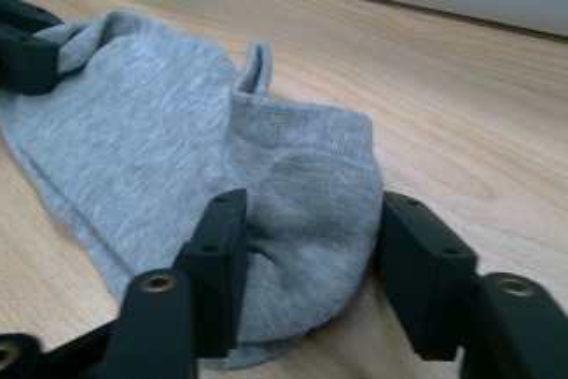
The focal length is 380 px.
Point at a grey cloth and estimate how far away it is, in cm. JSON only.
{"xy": [156, 131], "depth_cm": 12.9}
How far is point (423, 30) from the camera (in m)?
0.156
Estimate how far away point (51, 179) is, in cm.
12.6
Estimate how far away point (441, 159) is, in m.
0.124
